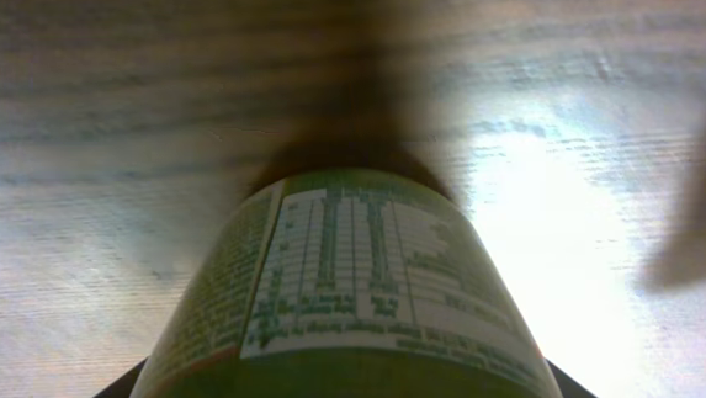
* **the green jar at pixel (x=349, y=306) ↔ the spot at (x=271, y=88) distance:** 47 mm.
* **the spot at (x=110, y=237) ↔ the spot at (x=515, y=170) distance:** 98 mm.
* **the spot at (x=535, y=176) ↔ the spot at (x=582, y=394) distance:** 44 mm.
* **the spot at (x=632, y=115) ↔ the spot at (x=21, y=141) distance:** 127 mm.
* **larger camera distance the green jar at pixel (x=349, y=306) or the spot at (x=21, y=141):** The spot at (x=21, y=141).
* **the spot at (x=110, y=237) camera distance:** 97 mm.
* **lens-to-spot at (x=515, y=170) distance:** 89 mm.
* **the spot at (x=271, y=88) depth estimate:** 78 mm.
